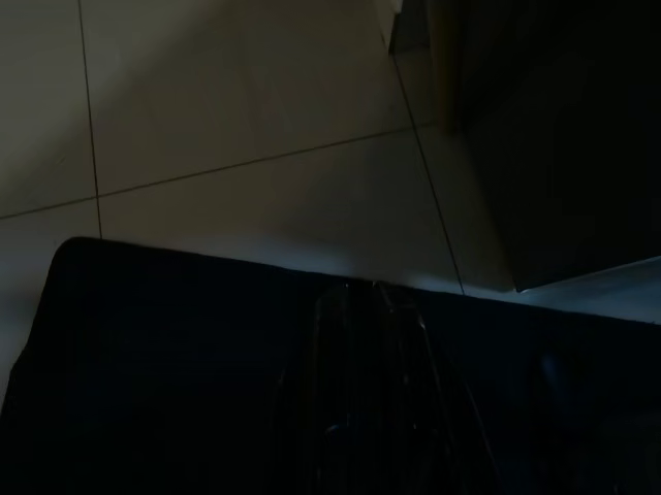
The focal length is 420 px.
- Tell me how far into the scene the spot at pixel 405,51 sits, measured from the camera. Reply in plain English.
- I'd estimate 79.8 cm.
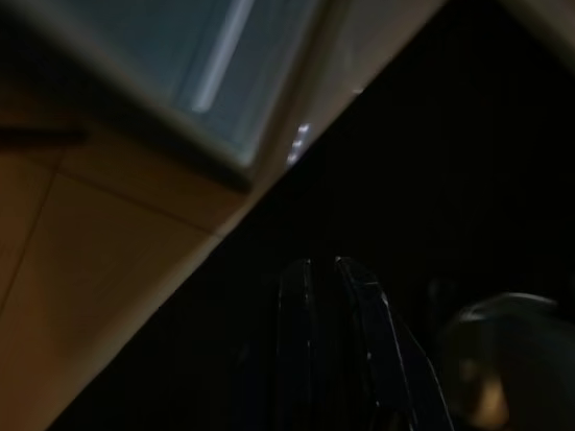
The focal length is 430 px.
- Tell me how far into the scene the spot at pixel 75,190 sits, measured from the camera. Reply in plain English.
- I'd estimate 74.0 cm.
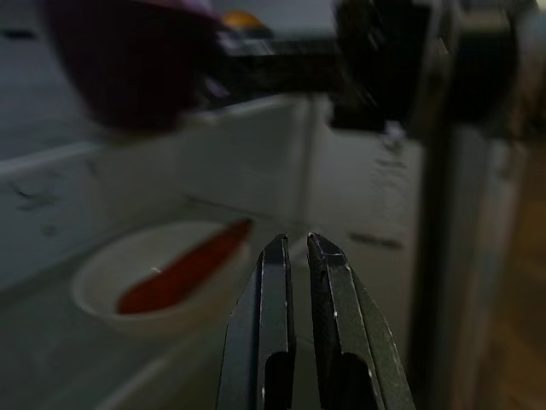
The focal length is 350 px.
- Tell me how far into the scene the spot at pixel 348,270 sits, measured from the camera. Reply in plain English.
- I'd estimate 8.5 cm.
